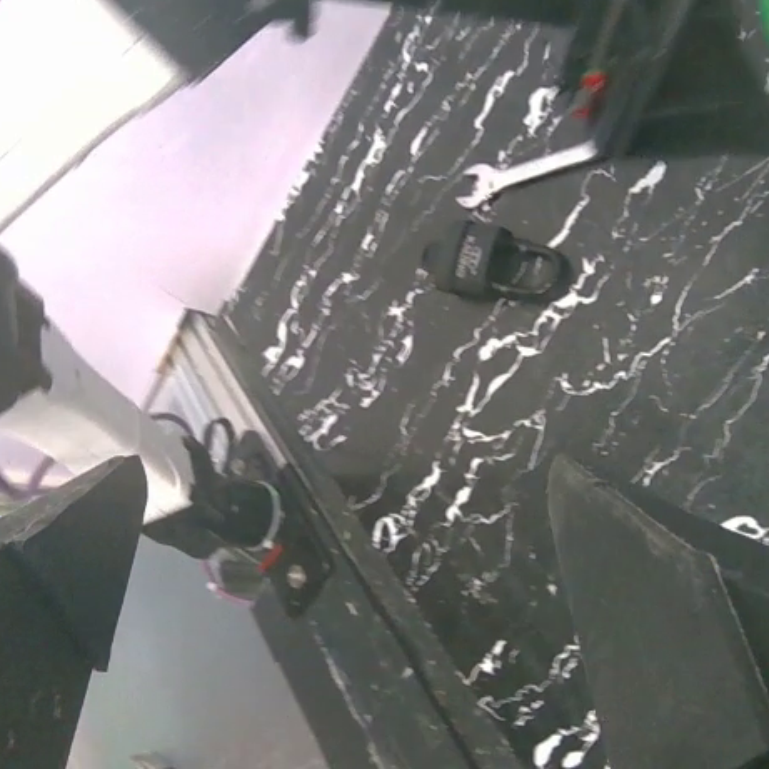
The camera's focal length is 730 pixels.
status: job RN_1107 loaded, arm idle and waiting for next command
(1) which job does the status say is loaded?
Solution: RN_1107
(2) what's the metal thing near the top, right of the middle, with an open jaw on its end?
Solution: a wrench
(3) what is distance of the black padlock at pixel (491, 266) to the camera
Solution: Its depth is about 21.0 in.
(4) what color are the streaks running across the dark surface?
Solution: the streaks are white.
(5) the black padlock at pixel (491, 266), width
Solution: About 2.2 in, judging by the image.
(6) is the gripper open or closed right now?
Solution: the gripper is open.
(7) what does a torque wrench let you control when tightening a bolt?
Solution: how much torque is applied
